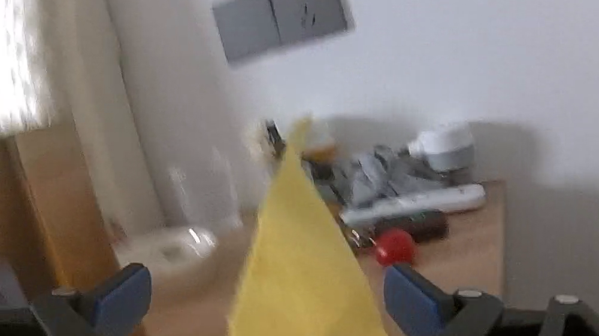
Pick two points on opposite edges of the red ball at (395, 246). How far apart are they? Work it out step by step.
True size ≈ 3.1 cm
Edge pixels: (374, 249), (414, 244)
Size in the image = √((414 − 374)² + (249 − 244)²) = 40 px
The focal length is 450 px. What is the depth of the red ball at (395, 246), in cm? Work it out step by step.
Distance from the camera = focal length × true size ÷ size in the image = 450 × 3.1 ÷ 40 = 34.9 cm
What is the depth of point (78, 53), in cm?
61.0
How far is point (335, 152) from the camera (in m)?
0.53
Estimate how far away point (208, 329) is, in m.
0.33
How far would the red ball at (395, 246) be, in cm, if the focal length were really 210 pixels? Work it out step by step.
Distance from the camera = focal length × true size ÷ size in the image = 210 × 3.1 ÷ 40 = 16.3 cm
